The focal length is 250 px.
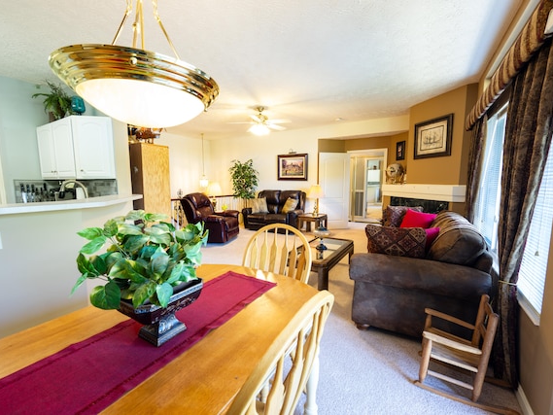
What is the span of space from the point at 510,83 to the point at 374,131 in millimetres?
3552

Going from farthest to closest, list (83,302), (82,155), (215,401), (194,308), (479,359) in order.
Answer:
(82,155) > (83,302) > (479,359) > (194,308) > (215,401)

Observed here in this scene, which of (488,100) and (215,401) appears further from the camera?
(488,100)

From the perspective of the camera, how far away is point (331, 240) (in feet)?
12.6

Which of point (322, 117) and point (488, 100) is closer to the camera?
point (488, 100)

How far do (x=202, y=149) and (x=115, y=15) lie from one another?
5517 mm

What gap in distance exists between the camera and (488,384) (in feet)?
5.29

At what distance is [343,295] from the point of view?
9.23ft

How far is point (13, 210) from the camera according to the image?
145 centimetres

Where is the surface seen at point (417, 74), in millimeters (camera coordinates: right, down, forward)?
(1710, -1615, 3016)

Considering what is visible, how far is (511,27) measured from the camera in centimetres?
204

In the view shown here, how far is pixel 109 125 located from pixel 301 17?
273cm

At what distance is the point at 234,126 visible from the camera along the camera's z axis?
19.0ft

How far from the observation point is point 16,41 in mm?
2253

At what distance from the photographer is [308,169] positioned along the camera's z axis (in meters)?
6.31

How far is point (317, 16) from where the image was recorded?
6.41ft

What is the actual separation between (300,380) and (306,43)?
103 inches

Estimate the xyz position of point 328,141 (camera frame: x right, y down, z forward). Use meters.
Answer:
(1.33, -1.68, 6.31)

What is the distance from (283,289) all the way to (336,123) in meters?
5.18

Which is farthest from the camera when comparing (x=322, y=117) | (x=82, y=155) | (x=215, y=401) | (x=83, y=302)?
(x=322, y=117)

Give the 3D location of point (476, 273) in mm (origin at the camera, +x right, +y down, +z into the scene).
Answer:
(1411, 466, 1753)

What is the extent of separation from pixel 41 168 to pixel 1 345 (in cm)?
356
